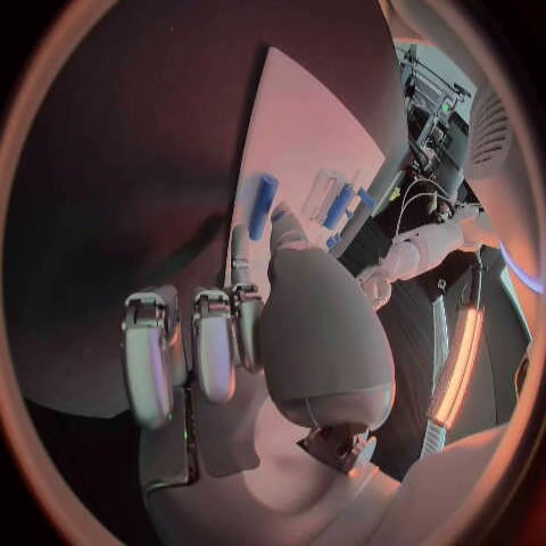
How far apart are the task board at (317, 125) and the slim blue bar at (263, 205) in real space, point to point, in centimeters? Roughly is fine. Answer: I get 8 centimeters.
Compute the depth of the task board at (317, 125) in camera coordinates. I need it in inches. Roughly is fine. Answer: I'd estimate 4 inches.
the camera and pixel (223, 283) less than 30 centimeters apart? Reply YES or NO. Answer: YES
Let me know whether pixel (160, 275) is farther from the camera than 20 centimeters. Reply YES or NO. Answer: NO
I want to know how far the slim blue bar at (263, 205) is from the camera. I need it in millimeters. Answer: Close to 121 millimeters.
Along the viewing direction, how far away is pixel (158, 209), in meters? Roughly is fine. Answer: I'd estimate 0.08 meters.
